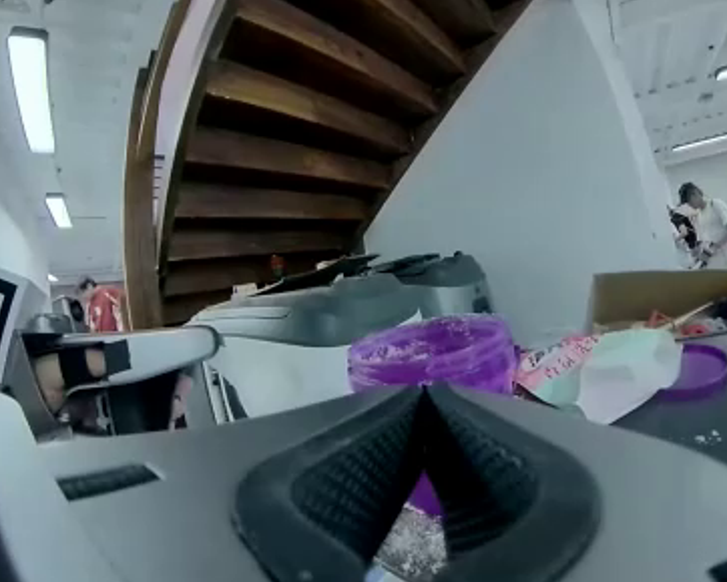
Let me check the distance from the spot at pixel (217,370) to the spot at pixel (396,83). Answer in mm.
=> about 1372 mm
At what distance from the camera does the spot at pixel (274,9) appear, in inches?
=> about 30.7 in
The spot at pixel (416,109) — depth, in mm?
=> about 1453 mm
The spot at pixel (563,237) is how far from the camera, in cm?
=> about 122.1 cm
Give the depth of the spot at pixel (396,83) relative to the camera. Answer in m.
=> about 1.236 m
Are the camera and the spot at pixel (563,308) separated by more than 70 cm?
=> yes
